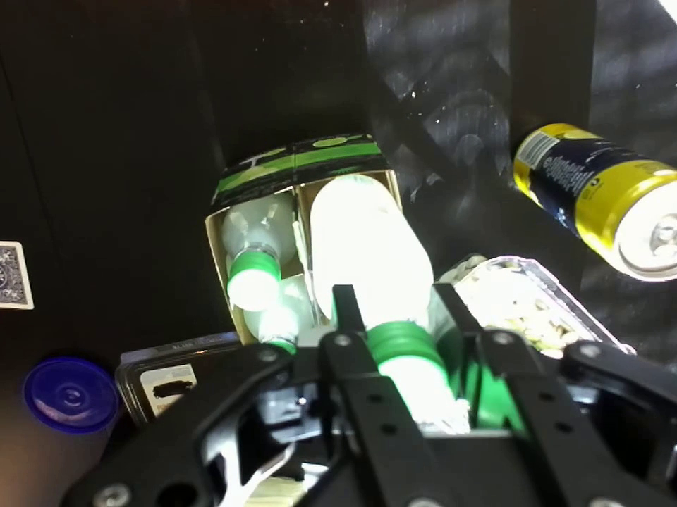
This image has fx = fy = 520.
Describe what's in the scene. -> A black gripper reaches over a dark, shiny surface, with a cardboard box of white, green-banded bottles in the middle. A drinks can lies on the right near a clear plastic container. On the left are a round blue lid, another clear-topped container and part of a playing card.
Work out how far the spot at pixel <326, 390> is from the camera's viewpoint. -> Around 4.3 inches
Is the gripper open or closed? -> The gripper looks partly closed, with its fingers on either side of a white bottle with a green band.
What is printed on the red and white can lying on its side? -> The can isn't red and white; it's yellow and dark blue, with small text and a barcode on its side.
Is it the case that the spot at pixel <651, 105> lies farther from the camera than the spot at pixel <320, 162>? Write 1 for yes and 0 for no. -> 1
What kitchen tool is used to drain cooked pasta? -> A colander
